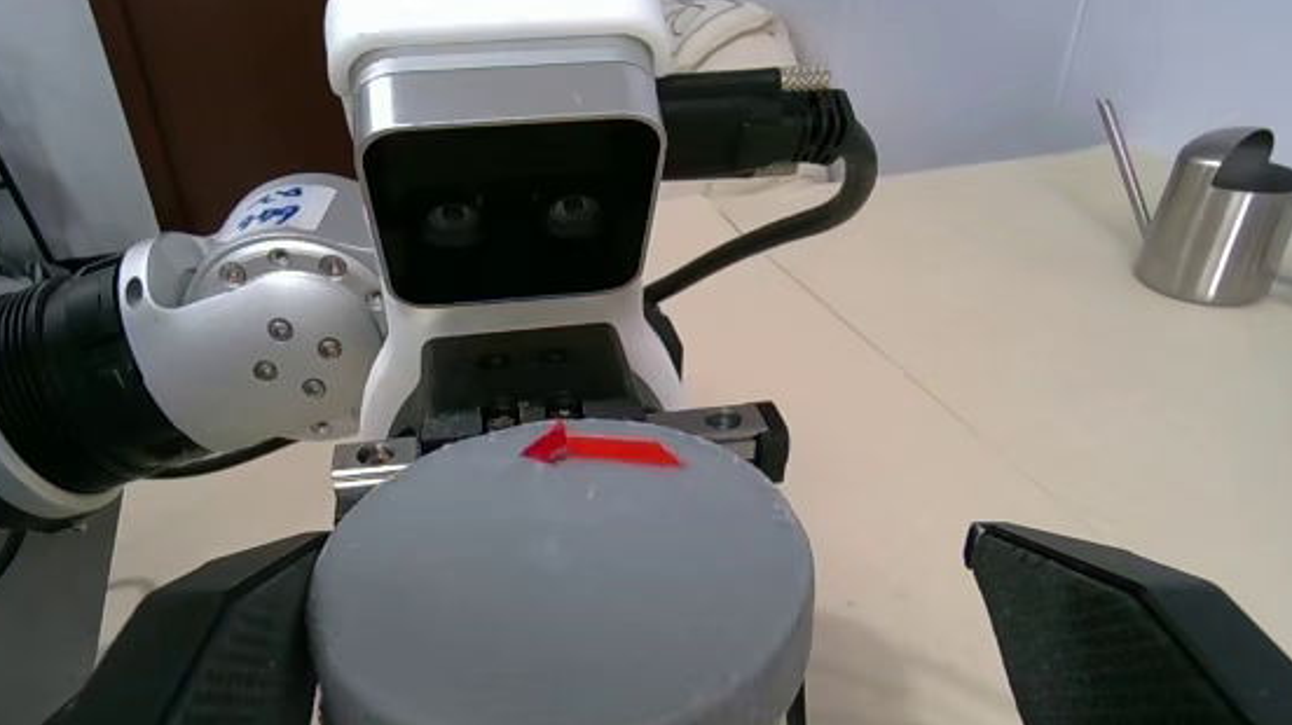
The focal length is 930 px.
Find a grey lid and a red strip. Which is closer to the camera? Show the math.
Grey lid: at (553, 639), depth: about 8.2 cm
Red strip: at (560, 445), depth: about 10.6 cm
Depths: 8.2 < 10.6
Answer: grey lid
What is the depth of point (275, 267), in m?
0.227
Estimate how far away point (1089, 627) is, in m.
0.080
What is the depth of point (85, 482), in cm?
25.4
